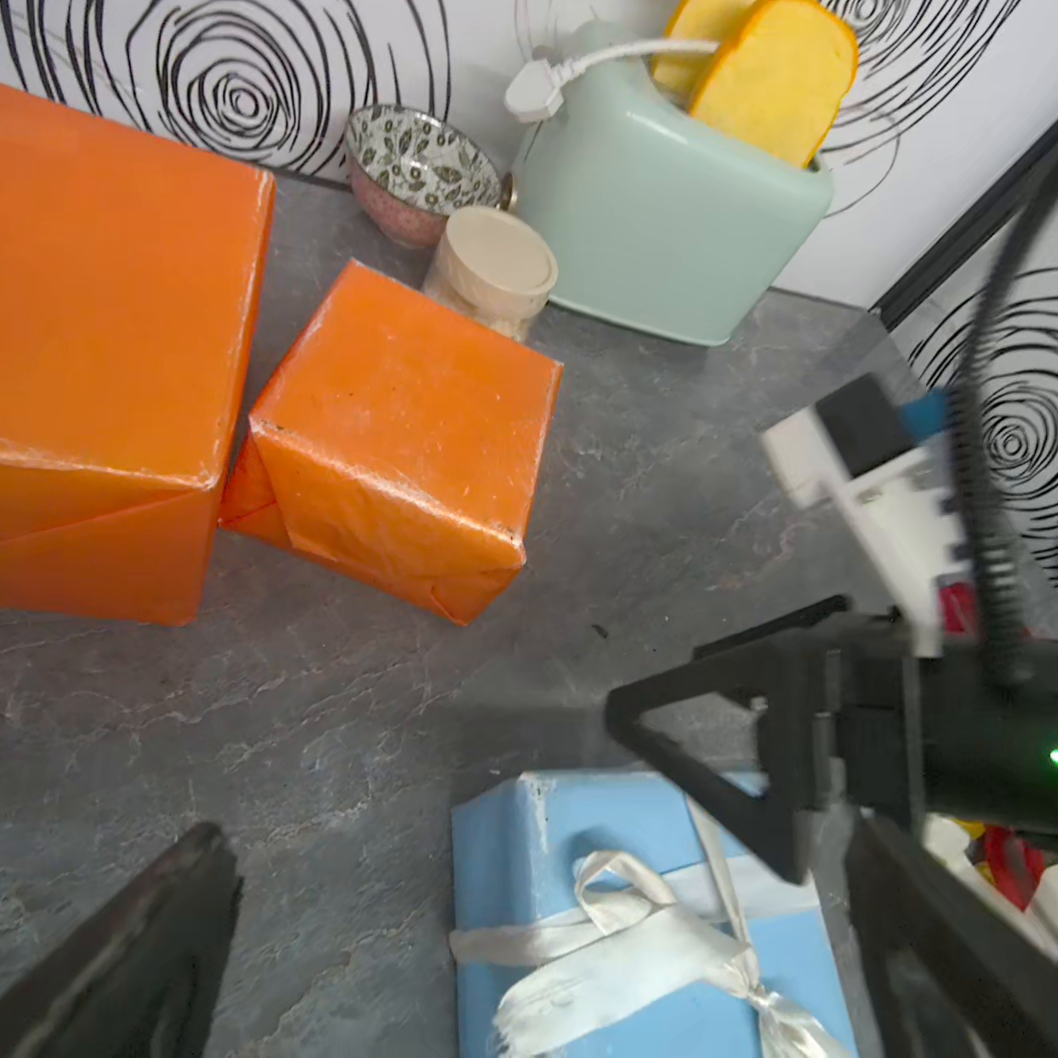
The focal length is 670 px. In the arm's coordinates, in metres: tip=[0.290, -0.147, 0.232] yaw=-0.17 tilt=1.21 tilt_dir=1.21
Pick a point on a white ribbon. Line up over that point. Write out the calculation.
White ribbon: at (619, 951)
Going straight down, the gripper lands at: (269, 979)
Offset right in the image ≈ 0.097 m
Offset up in the image ≈ 0.003 m
Image right, in the arm's axes = (cos(yaw), sin(yaw)) = (cos(-0.17), sin(-0.17)) = (0.986, -0.169)
Image up, in the arm's axes = (-sin(yaw), cos(yaw)) = (0.169, 0.986)
Move = offset right × image right + offset up × image up = 0.097 × (0.986, -0.169) + 0.003 × (0.169, 0.986) = (0.096, -0.013) m
Target = tip + move = (0.290, -0.147) + (0.096, -0.013) = (0.386, -0.160) m
Distance to move = √(0.096² + (-0.013)²) = 0.097 m
Lined up already (within 0.02 m)? 0.097 ≥ 0.02, so no
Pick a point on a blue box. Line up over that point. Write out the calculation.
Blue box: at (526, 830)
Going straight down, the gripper lands at: (269, 979)
Offset right in the image ≈ 0.067 m
Offset up in the image ≈ 0.038 m
Image right, in the arm's axes = (cos(yaw), sin(yaw)) = (cos(-0.17), sin(-0.17)) = (0.986, -0.169)
Image up, in the arm's axes = (-sin(yaw), cos(yaw)) = (0.169, 0.986)
Move = offset right × image right + offset up × image up = 0.067 × (0.986, -0.169) + 0.038 × (0.169, 0.986) = (0.072, 0.026) m
Target = tip + move = (0.290, -0.147) + (0.072, 0.026) = (0.362, -0.121) m
Distance to move = √(0.072² + 0.026²) = 0.077 m
Lined up already (within 0.02 m)? 0.077 ≥ 0.02, so no
